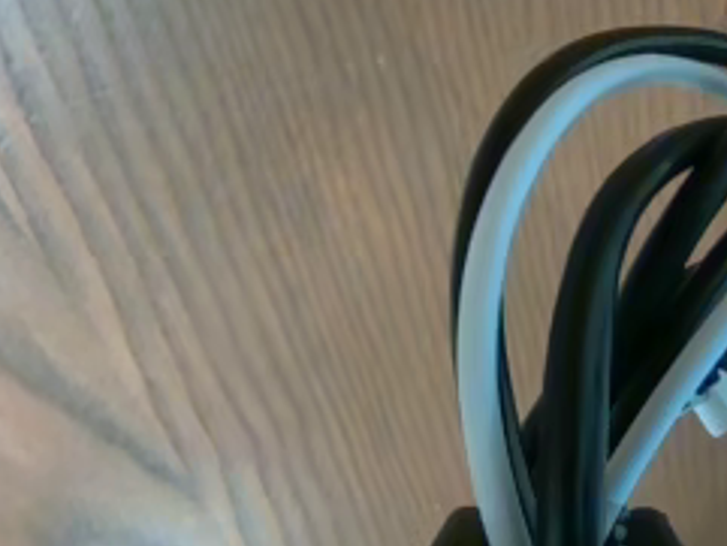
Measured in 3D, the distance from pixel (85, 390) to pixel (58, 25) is 0.114 m.
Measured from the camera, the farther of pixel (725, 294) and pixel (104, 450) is pixel (104, 450).
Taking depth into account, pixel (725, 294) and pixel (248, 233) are 0.192 m apart.
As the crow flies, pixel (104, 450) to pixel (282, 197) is 0.107 m.
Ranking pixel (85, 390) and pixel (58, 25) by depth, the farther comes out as pixel (85, 390).
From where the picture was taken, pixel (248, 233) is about 0.272 m away.
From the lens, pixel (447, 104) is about 0.250 m away.
